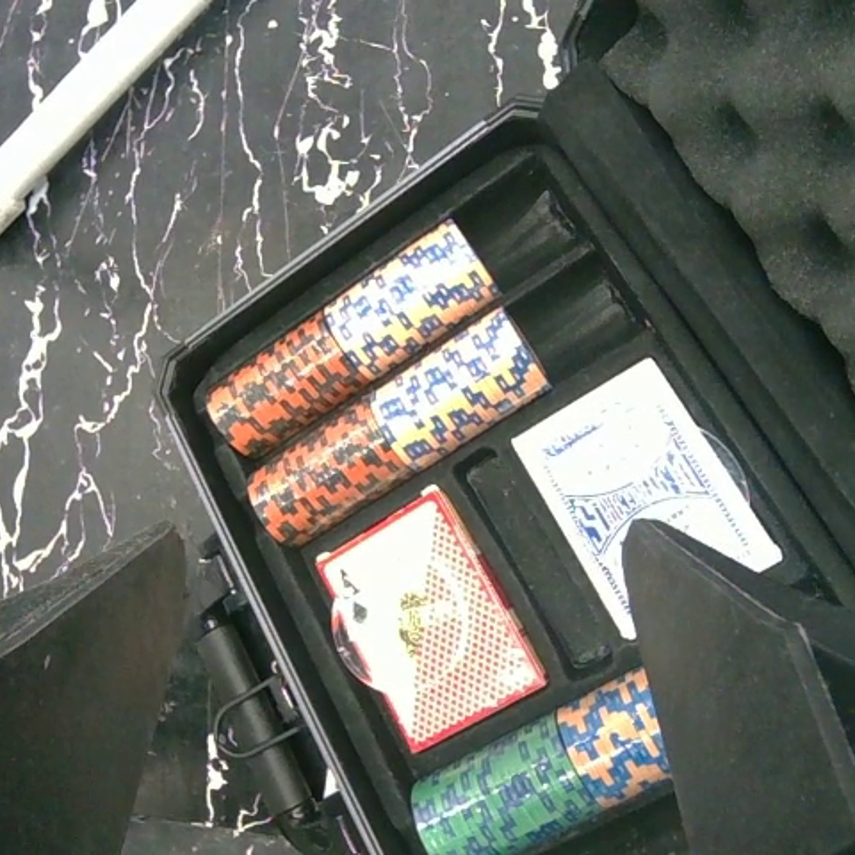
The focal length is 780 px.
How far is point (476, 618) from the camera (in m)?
0.315
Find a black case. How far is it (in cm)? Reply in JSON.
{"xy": [195, 382], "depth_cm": 35.6}
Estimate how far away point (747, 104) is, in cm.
24.6
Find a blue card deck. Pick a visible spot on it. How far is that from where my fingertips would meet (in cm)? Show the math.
Where the fingertips would meet: pixel (406, 534), depth ≈ 14.9 cm
Blue card deck: pixel (631, 481), depth ≈ 30.0 cm
Ahead = object depth - fingertip depth = 30.0 - 14.9 = 15.1 cm
Right of the fingertips ≈ 8.5 cm
Down from the fingertips ≈ -0.1 cm
Distance = √(ahead² + right² + down²) = √(15.1² + 8.5² + (-0.1)²) = 17.3 cm
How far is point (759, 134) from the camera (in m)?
0.250
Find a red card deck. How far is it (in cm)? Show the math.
Location: (435, 613)
Opposite edges: (368, 531), (476, 721)
Span in the image = √((476 - 368)² + (721 - 531)²) = 219 px
Real span ≈ 9.0 cm
Depth = focal length × real span / span in the image = 780 × 9.0 / 219 = 32.1 cm
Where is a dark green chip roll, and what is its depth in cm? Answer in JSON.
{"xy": [515, 775], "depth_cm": 28.7}
